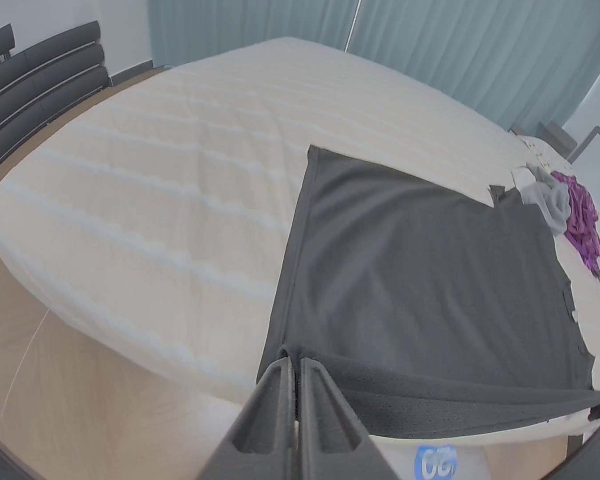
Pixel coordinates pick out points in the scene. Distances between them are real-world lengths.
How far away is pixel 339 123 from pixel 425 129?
288 millimetres

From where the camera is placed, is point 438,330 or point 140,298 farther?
point 438,330

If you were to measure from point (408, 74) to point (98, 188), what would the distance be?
1.722 metres

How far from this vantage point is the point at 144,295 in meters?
0.175

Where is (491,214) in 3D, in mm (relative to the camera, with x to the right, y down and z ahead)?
(356, -50, 351)

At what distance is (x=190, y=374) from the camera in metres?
0.167

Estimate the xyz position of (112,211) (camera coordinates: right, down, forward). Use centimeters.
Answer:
(-20.6, -3.3, 20.8)

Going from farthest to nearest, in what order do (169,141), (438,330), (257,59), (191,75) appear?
(257,59), (191,75), (169,141), (438,330)

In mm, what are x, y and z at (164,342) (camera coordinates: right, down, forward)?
(-114, 86, 164)

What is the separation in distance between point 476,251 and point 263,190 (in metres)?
0.308

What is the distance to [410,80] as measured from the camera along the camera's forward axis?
970 millimetres

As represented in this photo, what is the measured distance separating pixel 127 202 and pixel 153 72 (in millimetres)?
2321

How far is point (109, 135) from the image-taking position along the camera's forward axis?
0.915 feet

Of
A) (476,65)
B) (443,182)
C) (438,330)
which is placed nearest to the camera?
(438,330)

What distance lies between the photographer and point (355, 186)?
0.298 m

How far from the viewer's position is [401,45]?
1102 mm

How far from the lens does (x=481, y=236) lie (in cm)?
30.4

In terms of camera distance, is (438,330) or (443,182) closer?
(438,330)

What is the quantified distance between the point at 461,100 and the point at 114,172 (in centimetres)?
189.4

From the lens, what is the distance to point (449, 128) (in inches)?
23.92

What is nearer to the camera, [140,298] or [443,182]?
[140,298]

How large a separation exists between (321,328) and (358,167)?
0.240m

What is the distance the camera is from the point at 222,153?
0.969 feet
